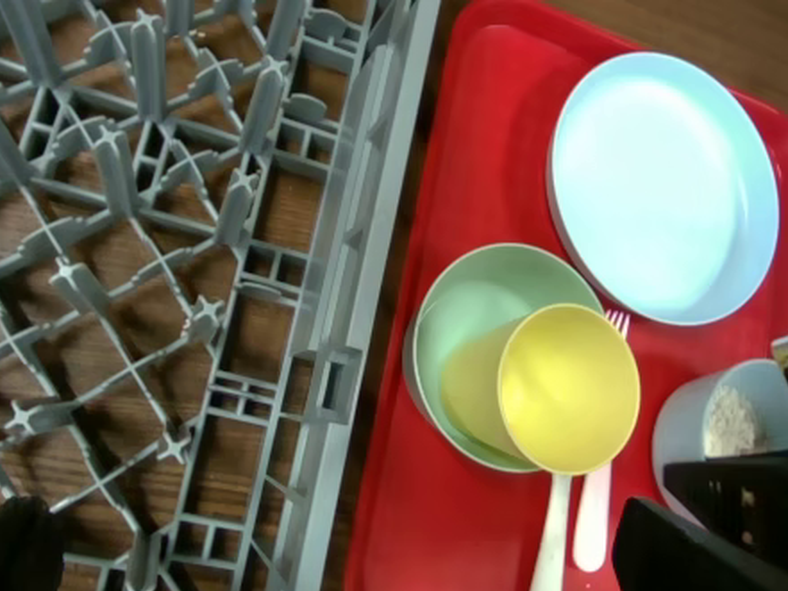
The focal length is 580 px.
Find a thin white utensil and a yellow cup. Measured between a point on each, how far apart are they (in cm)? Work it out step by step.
Thin white utensil: pixel (590, 541), depth: about 34.5 cm
Yellow cup: pixel (542, 377), depth: about 32.0 cm
Gap in the image plane: about 10.8 cm
Depth gap = 34.5 - 32.0 = 2.5 cm
Total distance = sqrt(gap in the image plane^2 + depth gap^2) = sqrt(10.8^2 + 2.5^2) = 11.1 cm
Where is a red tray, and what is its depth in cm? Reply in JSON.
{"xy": [451, 516], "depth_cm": 33.2}
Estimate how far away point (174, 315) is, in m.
0.303
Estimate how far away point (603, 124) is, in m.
0.391
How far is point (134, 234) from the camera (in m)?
0.300
